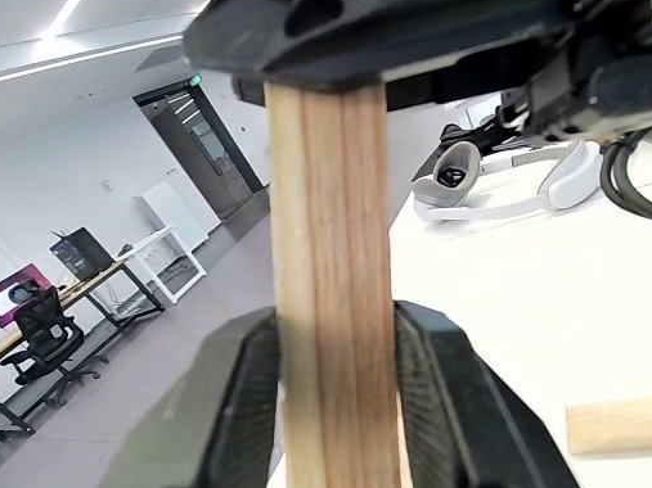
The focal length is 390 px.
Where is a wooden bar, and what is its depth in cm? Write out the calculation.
Pixel: (329, 185)
Edge pixels: (276, 302), (392, 297)
Apparent size = sqrt((392 - 276)^2 + (302 - 297)^2) = 116 px
Actual size ≈ 2.7 cm
Depth = focal length * actual size / apparent size = 390 * 2.7 / 116 = 9.1 cm
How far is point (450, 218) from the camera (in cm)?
69.4
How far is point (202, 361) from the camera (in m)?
0.07
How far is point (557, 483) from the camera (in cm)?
5.4
